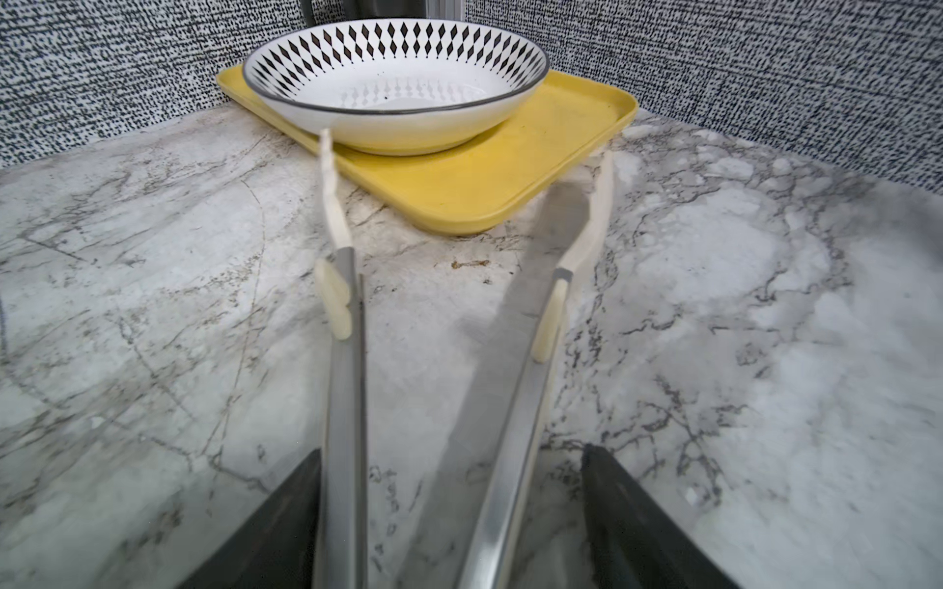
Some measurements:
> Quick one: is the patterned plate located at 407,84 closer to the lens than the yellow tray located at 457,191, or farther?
farther
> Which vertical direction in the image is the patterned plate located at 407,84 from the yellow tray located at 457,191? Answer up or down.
up
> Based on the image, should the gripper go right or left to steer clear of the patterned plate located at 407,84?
right
